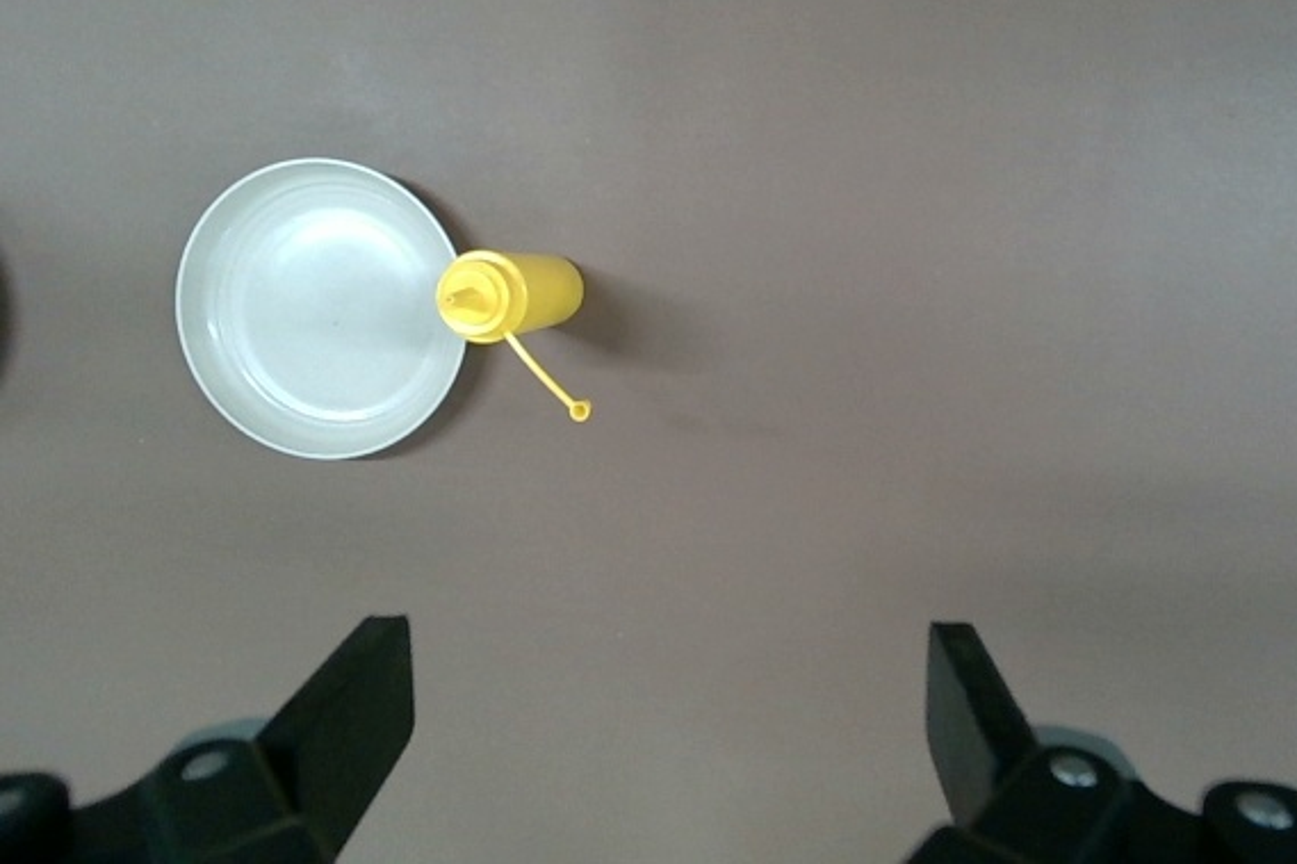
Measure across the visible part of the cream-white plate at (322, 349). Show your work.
True size ≈ 19.6 cm
Edge pixels: (320, 160), (320, 457)
Size in pixels = 457 - 160 = 297 px
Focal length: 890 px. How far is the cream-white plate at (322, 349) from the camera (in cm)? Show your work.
Distance = focal length * true size / size in pixels = 890 * 19.6 / 297 = 58.7 cm
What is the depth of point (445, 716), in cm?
62.0
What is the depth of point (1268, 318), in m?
0.566
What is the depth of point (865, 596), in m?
0.595
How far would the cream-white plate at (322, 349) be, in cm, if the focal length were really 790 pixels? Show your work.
Distance = focal length * true size / size in pixels = 790 * 19.6 / 297 = 52.1 cm
